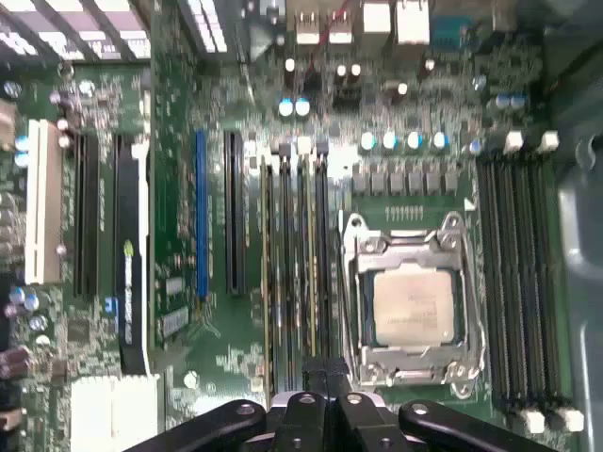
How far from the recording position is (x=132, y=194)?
5.49 inches

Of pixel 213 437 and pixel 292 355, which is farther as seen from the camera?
pixel 292 355

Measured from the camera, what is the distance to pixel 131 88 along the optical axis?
0.214 metres

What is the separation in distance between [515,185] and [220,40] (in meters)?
0.182

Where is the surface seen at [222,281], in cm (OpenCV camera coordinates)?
(-4.4, 2.8, 20.7)

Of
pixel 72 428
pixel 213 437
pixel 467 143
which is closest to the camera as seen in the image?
pixel 213 437

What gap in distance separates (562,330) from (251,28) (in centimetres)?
24.3

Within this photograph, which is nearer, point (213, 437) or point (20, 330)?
point (213, 437)

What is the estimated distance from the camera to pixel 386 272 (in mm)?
203

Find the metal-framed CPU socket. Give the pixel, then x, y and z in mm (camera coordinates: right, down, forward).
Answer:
(411,306), at (59, 41, 201)

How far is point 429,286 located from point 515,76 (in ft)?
0.453

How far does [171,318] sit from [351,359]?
0.330 feet

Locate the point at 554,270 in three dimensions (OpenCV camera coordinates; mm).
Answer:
(145, 23, 211)

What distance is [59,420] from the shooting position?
19.8 cm

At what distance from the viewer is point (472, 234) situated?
21.2 centimetres

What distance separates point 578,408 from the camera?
20.1 cm

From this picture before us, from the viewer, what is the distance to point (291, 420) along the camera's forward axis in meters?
0.098

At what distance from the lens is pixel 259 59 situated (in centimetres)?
21.8
